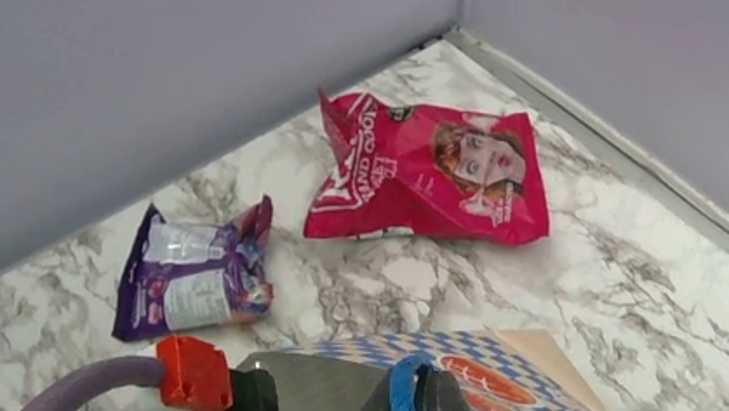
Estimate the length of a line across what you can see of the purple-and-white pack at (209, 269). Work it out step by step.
True size ≈ 13.0 cm
Opposite edges: (123, 276), (263, 265)
Size in the image = √((263 - 123)² + (276 - 265)²) = 140 px
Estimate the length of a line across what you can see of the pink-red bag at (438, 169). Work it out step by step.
True size ≈ 21.0 cm
Opposite edges: (335, 166), (542, 173)
Size in the image = √((542 - 335)² + (173 - 166)²) = 207 px
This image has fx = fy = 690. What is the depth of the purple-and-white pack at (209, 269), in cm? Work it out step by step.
Distance from the camera = focal length · true size / size in the image = 690 · 13.0 / 140 = 64.1 cm
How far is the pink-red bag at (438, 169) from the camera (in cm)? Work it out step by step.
Distance from the camera = focal length · true size / size in the image = 690 · 21.0 / 207 = 70.0 cm
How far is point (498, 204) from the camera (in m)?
0.67
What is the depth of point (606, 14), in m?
0.68
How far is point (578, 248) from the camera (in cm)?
66.6
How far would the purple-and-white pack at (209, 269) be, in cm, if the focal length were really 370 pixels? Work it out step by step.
Distance from the camera = focal length · true size / size in the image = 370 · 13.0 / 140 = 34.4 cm
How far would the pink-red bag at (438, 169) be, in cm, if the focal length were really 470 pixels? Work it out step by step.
Distance from the camera = focal length · true size / size in the image = 470 · 21.0 / 207 = 47.7 cm
